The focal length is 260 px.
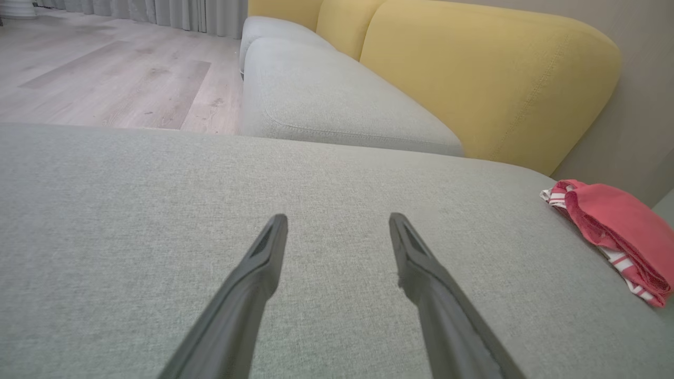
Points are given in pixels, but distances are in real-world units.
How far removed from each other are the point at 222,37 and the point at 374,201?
3494 millimetres

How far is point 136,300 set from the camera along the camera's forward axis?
5.72 inches

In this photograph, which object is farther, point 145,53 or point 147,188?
point 145,53

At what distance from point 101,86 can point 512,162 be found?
1.781 metres

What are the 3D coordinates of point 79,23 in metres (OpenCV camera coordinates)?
(-2.299, -1.585, 2.127)

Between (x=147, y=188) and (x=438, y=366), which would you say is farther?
(x=147, y=188)

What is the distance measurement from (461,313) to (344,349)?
0.108 m

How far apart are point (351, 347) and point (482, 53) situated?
2.778ft

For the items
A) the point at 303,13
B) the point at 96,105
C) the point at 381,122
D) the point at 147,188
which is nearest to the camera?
the point at 147,188

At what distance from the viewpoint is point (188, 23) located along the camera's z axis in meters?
2.784

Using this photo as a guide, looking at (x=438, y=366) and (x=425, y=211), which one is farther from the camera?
(x=425, y=211)

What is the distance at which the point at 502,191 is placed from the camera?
37.9 cm

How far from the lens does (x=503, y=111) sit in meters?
0.651

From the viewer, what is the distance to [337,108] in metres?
0.591

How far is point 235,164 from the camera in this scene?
10.93 inches

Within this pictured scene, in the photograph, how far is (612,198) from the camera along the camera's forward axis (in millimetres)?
331

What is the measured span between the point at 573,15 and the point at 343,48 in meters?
1.253

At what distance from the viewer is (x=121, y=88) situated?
124.2 cm

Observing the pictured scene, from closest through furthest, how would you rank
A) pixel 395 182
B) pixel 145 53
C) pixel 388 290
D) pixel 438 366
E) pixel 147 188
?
pixel 438 366
pixel 388 290
pixel 147 188
pixel 395 182
pixel 145 53

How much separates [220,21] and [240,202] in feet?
11.627

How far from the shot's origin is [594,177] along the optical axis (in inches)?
27.45

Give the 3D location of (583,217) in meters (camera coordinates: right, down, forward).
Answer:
(0.320, 0.022, 0.321)

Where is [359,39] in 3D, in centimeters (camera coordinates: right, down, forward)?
(13.5, -94.4, 148.6)
